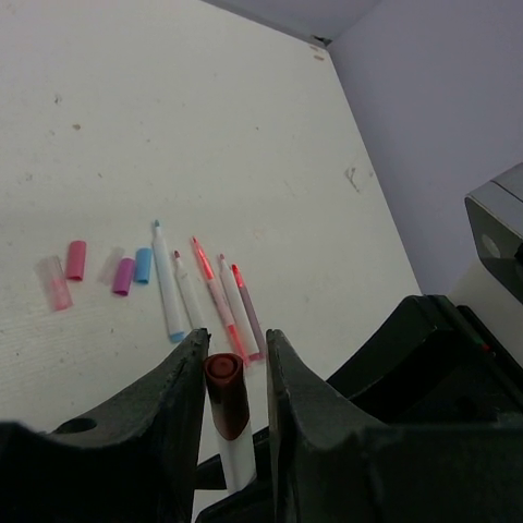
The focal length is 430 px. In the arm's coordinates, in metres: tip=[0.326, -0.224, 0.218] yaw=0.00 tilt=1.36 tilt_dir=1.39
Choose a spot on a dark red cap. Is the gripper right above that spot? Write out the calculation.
Dark red cap: pixel (224, 386)
Spot straight below the gripper: (52, 400)
Gap right in the picture ~ -0.018 m, after correcting for the viewing angle (in raw pixels, the point is right of the landing spot)
Gap up in the picture ~ -0.022 m, after correcting for the viewing angle (in raw pixels, the point is above the landing spot)
Picture right, in the arm's axes = (cos(yaw), sin(yaw)) = (cos(0.00), sin(0.00)) = (1.000, 0.000)
Picture up, in the arm's axes = (-sin(yaw), cos(yaw)) = (0.000, 1.000)
Move = gap right * picture right + gap up * picture up = -0.018 * (1.000, 0.000) + (-0.022) * (0.000, 1.000) = (-0.018, -0.022) m
Goal = tip + move = (0.326, -0.224) + (-0.018, -0.022) = (0.308, -0.246) m
Distance to move = sqrt((-0.018)**2 + (-0.022)**2) = 0.028 m
Lined up (within 0.02 m)? 0.028 >= 0.02, so no
